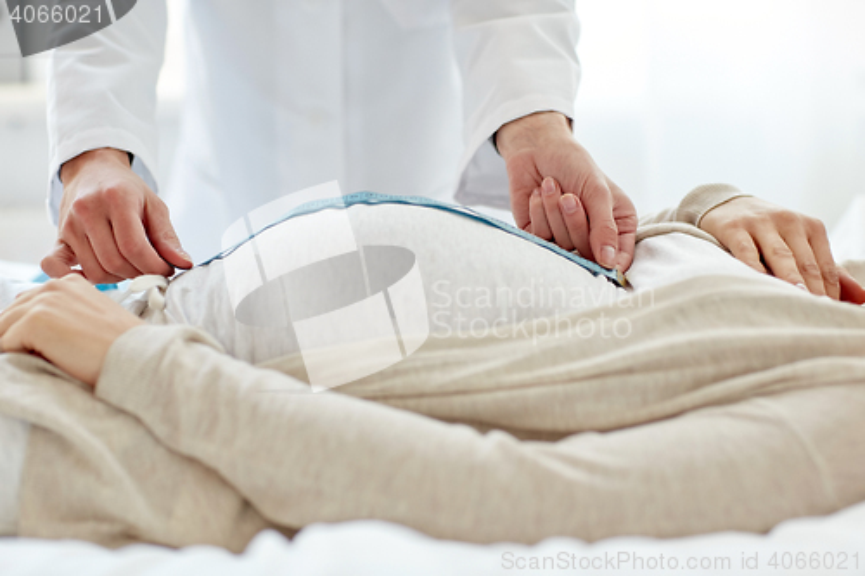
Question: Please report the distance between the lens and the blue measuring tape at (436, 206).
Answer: about 75.5 centimetres

